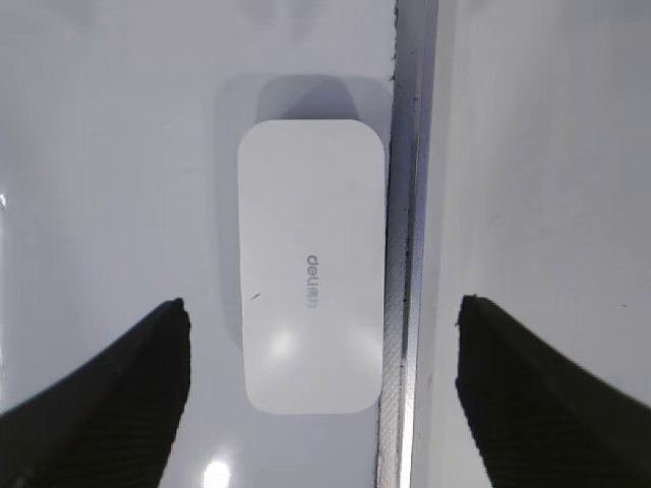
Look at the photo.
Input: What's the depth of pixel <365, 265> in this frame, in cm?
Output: 22.6 centimeters
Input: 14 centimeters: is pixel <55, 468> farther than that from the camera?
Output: No
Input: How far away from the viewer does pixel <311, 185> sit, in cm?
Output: 21.9 centimeters
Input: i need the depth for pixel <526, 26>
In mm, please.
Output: 226 millimeters
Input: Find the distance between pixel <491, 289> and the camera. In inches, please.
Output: 9.8 inches
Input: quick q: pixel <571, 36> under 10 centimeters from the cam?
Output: No
